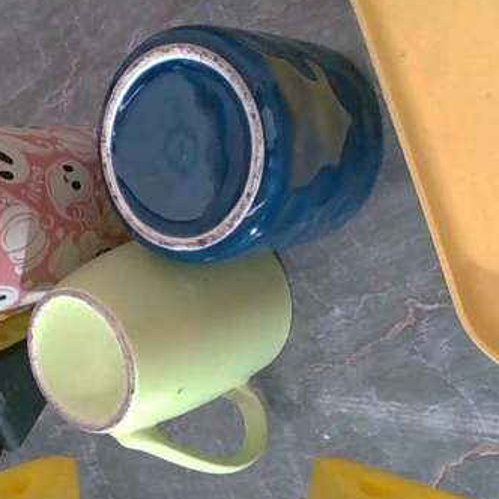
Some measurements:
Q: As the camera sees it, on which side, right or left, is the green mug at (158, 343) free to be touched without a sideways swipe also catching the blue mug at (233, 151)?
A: left
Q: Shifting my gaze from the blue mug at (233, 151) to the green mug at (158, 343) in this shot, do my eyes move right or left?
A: left
